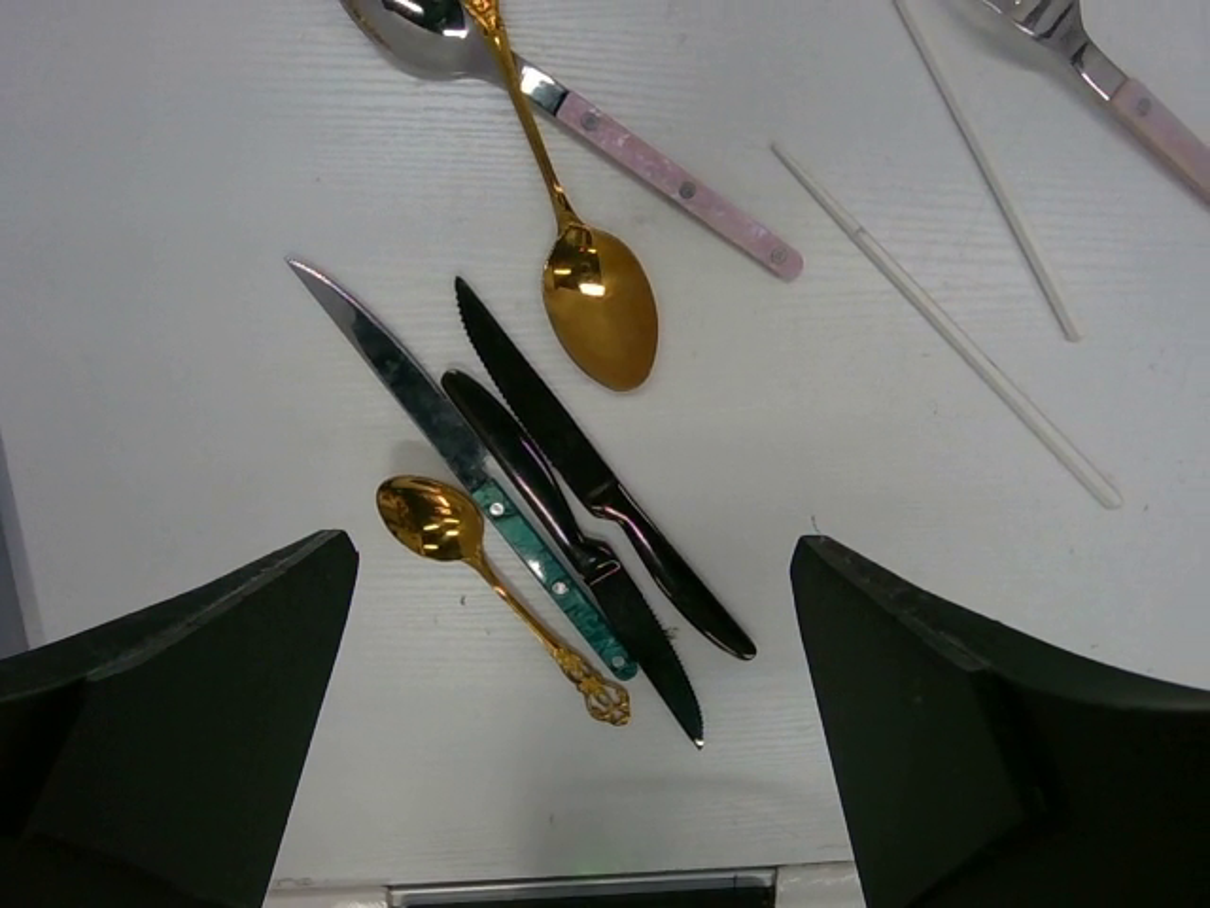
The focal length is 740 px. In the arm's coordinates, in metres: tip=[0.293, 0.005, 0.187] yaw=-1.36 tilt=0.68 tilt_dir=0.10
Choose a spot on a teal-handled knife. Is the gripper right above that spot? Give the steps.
Teal-handled knife: at (388, 358)
Where the gripper would land: (551, 421)
Error right in the picture ≈ -0.067 m
Error up in the picture ≈ 0.027 m
Picture right, in the arm's axes = (cos(yaw), sin(yaw)) = (cos(-1.36), sin(-1.36)) = (0.209, -0.978)
Picture up, in the arm's axes = (-sin(yaw), cos(yaw)) = (0.978, 0.209)
Move = error right × picture right + error up × picture up = -0.067 × (0.209, -0.978) + 0.027 × (0.978, 0.209) = (0.012, 0.071) m
New position = tip + move = (0.293, 0.005) + (0.012, 0.071) = (0.305, 0.076) m
Distance to move = √(0.012² + 0.071²) = 0.072 m
Lined up (within 0.02 m)? 0.072 ≥ 0.02, so no
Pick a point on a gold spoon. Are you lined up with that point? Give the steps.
Gold spoon: at (598, 294)
Where the gripper would land: (551, 421)
Error right in the picture ≈ 0.018 m
Error up in the picture ≈ 0.052 m
Picture right, in the arm's axes = (cos(yaw), sin(yaw)) = (cos(-1.36), sin(-1.36)) = (0.209, -0.978)
Picture up, in the arm's axes = (-sin(yaw), cos(yaw)) = (0.978, 0.209)
Move = error right × picture right + error up × picture up = 0.018 × (0.209, -0.978) + 0.052 × (0.978, 0.209) = (0.055, -0.007) m
New position = tip + move = (0.293, 0.005) + (0.055, -0.007) = (0.348, -0.002) m
Distance to move = √(0.055² + (-0.007)²) = 0.055 m
Lined up (within 0.02 m)? 0.055 ≥ 0.02, so no
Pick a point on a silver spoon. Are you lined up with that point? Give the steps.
Silver spoon: at (435, 42)
Where the gripper would land: (551, 421)
Error right in the picture ≈ -0.041 m
Error up in the picture ≈ 0.142 m
Picture right, in the arm's axes = (cos(yaw), sin(yaw)) = (cos(-1.36), sin(-1.36)) = (0.209, -0.978)
Picture up, in the arm's axes = (-sin(yaw), cos(yaw)) = (0.978, 0.209)
Move = error right × picture right + error up × picture up = -0.041 × (0.209, -0.978) + 0.142 × (0.978, 0.209) = (0.130, 0.070) m
New position = tip + move = (0.293, 0.005) + (0.130, 0.070) = (0.423, 0.075) m
Distance to move = √(0.130² + 0.070²) = 0.148 m
Lined up (within 0.02 m)? 0.148 ≥ 0.02, so no
